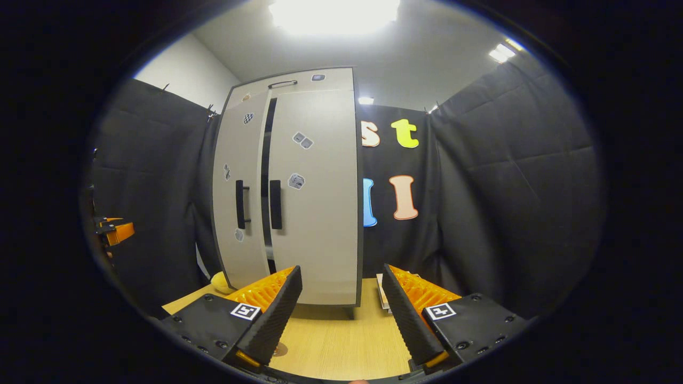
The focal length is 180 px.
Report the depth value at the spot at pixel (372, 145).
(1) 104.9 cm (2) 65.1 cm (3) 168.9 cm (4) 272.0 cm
(1) 104.9 cm
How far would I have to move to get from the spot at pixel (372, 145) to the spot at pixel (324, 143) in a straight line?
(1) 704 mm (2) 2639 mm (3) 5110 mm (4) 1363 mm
(1) 704 mm
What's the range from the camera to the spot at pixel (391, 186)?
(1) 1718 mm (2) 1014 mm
(2) 1014 mm
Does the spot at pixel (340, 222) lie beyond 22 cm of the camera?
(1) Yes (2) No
(1) Yes
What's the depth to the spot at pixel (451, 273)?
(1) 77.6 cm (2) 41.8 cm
(1) 77.6 cm
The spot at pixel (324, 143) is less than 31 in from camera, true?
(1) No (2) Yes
(2) Yes
